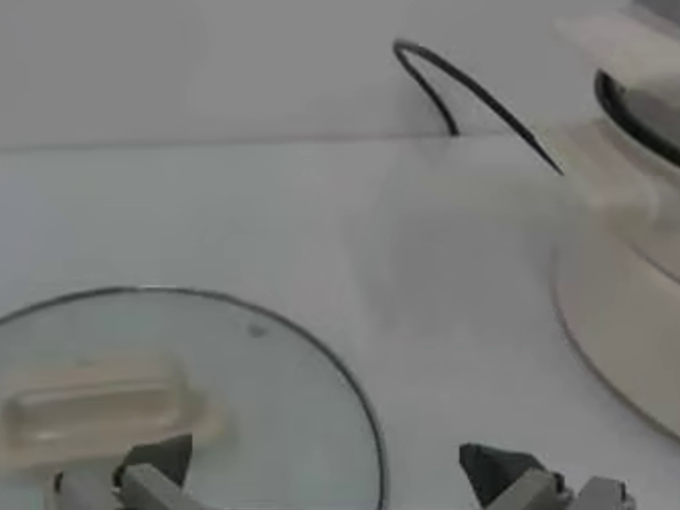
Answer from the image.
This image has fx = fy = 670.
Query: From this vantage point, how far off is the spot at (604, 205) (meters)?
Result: 0.329 meters
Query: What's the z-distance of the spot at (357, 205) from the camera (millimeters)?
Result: 566 millimeters
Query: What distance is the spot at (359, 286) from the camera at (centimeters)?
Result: 47.4 centimeters
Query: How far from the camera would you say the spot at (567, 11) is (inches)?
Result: 25.1 inches
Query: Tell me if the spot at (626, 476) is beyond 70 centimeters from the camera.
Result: Nope
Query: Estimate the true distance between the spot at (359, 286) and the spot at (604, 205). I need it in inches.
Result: 7.4 inches
